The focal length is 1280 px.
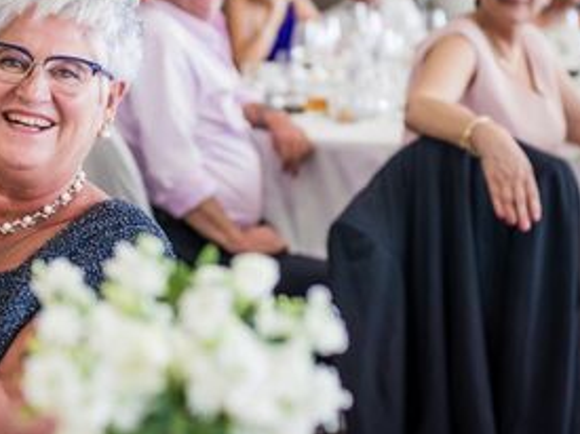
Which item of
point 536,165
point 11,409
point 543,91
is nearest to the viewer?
point 11,409

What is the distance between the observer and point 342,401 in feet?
2.97

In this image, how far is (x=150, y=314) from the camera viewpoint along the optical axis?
88 cm

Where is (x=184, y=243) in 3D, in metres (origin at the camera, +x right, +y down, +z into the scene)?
(-0.32, 0.08, 3.84)

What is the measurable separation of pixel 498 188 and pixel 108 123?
100cm

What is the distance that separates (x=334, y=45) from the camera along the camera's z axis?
528 cm

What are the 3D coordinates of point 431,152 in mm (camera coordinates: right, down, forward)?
(298, -136, 2743)

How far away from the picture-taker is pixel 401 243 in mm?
2735

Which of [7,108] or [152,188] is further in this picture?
[152,188]

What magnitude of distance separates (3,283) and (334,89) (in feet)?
10.3

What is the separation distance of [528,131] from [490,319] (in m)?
0.82

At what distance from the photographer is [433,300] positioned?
8.91ft

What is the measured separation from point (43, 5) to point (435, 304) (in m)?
1.22

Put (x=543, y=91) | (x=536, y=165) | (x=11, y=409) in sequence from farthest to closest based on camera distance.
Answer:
1. (x=543, y=91)
2. (x=536, y=165)
3. (x=11, y=409)

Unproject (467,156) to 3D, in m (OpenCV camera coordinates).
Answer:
(0.37, -0.13, 2.72)

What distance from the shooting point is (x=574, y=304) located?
2.79m

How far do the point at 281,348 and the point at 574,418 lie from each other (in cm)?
213

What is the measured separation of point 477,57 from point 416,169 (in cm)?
73

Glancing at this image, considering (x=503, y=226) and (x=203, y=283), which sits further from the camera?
(x=503, y=226)

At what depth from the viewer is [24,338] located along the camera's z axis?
1.66 m

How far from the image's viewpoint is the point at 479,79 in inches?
133

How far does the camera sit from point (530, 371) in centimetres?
278

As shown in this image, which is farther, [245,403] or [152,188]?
[152,188]
